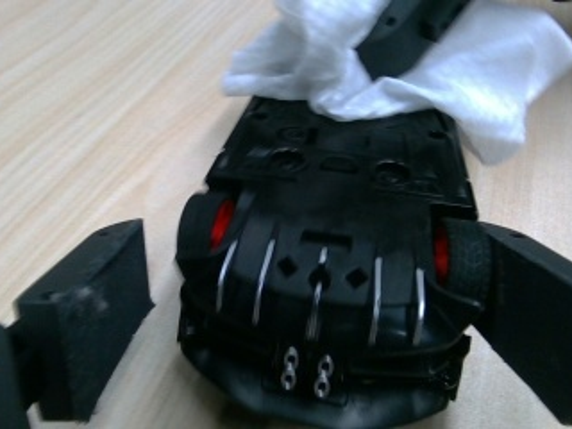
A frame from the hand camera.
Query: how far away is the black toy car seen at (328, 269) from the camera in this shot
A rough figure will do.
Result: roughly 7 cm
Query: How far is point (344, 127) from where the picture was taken? A rough figure will do.
Result: roughly 10 cm
Query: I need the actual distance from point (449, 277) to point (81, 122), not the on-screen one. A rough figure will do.
Result: roughly 16 cm
